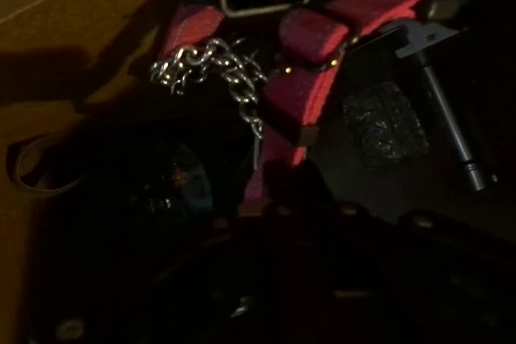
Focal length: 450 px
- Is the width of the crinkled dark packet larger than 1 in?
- yes
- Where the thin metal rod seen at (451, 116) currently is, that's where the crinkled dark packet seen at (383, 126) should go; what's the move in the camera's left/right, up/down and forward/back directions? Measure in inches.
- 1.9 in right, 0.3 in up, 1.3 in back
